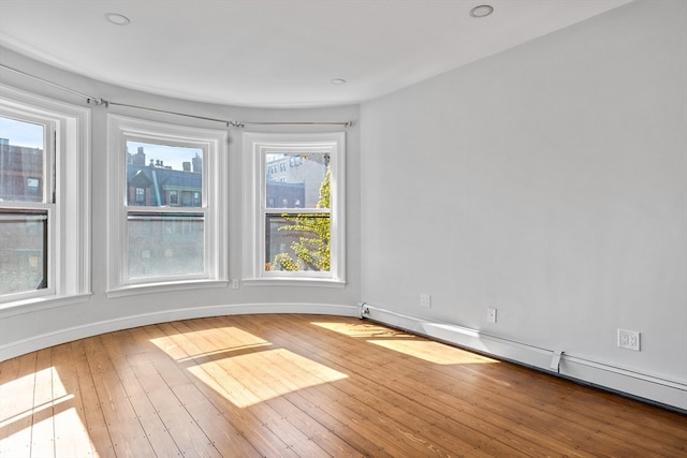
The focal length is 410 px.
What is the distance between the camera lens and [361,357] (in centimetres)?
336

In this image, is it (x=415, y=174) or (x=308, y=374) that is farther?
(x=415, y=174)

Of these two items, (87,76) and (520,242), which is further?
(87,76)

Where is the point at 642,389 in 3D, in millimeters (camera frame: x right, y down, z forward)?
(1857, 1000, 2527)

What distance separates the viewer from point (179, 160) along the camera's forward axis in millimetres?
4680

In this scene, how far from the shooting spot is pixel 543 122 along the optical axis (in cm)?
303

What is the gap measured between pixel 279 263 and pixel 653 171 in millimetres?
3769

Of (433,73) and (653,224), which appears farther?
(433,73)

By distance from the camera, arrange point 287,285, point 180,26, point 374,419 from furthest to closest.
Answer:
1. point 287,285
2. point 180,26
3. point 374,419

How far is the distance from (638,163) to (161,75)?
3894mm

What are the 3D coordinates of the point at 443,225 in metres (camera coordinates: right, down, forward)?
(0.93, -0.03, 3.79)

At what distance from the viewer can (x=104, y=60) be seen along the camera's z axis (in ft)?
11.3

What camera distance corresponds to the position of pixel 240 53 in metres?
3.30

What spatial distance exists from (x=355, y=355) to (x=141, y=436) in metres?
1.74

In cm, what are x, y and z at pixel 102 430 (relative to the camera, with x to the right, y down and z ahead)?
(-128, 107, 215)

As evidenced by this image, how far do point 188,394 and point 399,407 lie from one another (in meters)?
1.35

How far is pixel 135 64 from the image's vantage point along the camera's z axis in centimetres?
354

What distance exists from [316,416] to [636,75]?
2858 millimetres

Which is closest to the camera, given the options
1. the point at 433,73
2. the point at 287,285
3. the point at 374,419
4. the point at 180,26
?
the point at 374,419

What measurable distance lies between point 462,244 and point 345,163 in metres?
1.81

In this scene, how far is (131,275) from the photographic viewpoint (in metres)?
4.33

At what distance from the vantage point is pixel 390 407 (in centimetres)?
245

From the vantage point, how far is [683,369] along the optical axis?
2383mm
